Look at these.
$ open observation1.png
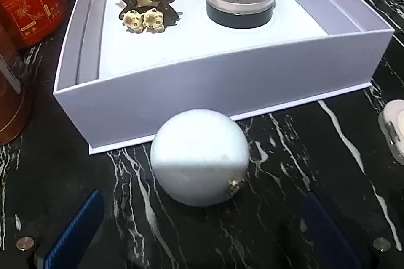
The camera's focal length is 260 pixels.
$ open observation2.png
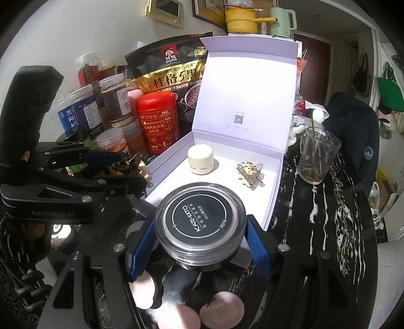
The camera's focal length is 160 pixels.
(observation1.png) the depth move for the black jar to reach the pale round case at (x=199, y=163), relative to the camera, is closer
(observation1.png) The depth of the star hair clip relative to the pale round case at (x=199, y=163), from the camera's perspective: farther.
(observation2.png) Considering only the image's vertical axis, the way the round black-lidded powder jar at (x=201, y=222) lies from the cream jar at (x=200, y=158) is down.
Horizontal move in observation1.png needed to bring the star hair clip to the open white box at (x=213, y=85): right.
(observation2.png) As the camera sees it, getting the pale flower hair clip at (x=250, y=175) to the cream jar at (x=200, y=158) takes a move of 9.3 centimetres left, 3.2 centimetres up and 2.8 centimetres forward.
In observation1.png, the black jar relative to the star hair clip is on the right.
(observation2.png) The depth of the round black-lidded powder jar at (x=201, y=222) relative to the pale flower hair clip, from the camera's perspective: closer.
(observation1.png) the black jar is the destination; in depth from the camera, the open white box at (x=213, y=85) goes farther
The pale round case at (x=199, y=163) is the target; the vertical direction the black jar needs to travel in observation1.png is down.
